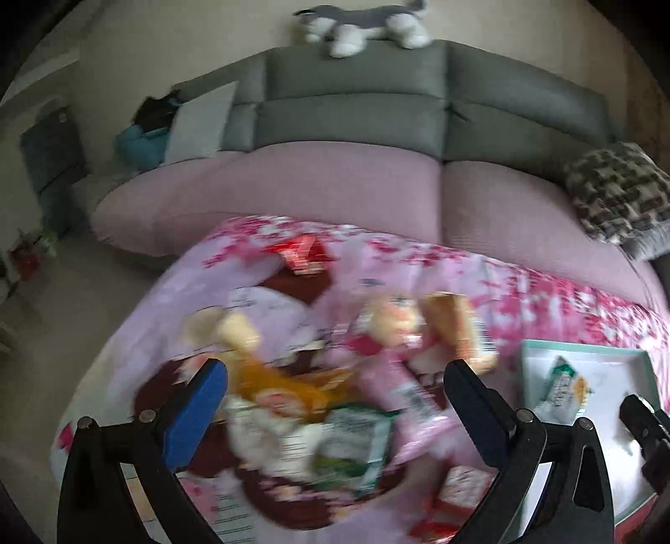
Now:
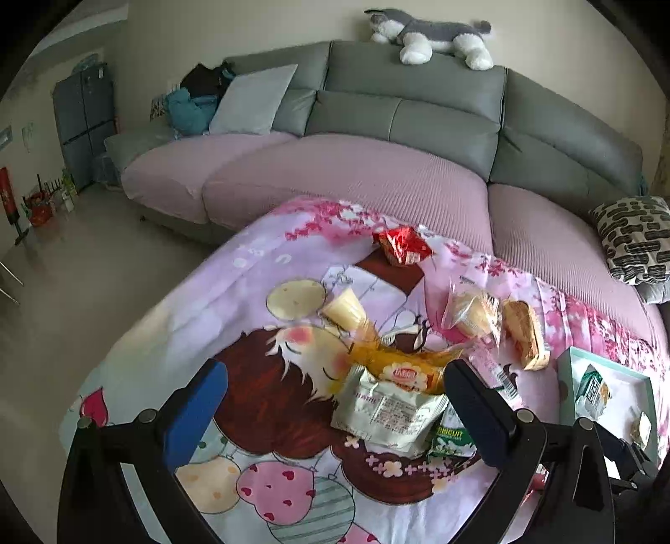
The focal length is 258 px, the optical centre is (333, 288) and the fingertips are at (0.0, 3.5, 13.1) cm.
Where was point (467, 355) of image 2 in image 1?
[359, 373]
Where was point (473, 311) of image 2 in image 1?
[375, 318]
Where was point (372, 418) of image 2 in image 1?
[252, 443]
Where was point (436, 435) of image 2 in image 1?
[320, 465]
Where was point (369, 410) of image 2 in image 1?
[247, 436]
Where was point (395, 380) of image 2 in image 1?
[268, 406]
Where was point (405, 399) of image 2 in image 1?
[273, 426]
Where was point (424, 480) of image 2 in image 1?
[320, 508]
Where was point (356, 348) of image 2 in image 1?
[234, 374]
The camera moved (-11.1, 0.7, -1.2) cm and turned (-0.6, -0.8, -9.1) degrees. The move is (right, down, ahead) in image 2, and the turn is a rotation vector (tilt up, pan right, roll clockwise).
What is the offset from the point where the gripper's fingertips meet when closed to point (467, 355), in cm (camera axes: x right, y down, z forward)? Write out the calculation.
Match in image 1: (359, 373)
Lens distortion: too large to triangulate
Depth by eye: about 21.7 cm
Right of the camera: about 12.8 cm
Down from the camera: about 6.4 cm
Offset = (right, down, depth) - fingertips = (12.8, 6.4, 21.7) - (0.0, 3.5, 13.1) = (12.8, 2.9, 8.6) cm
Would closing now pinch that exact spot? no
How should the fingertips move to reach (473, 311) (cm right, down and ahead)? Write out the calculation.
Match in image 1: (375, 318)
Lens distortion: too large to triangulate
Depth by eye: about 24.5 cm
Right of the camera: about 14.8 cm
Down from the camera: about 2.4 cm
Offset = (right, down, depth) - fingertips = (14.8, 2.4, 24.5) - (0.0, 3.5, 13.1) = (14.8, -1.1, 11.4) cm
Would closing now pinch that exact spot? no
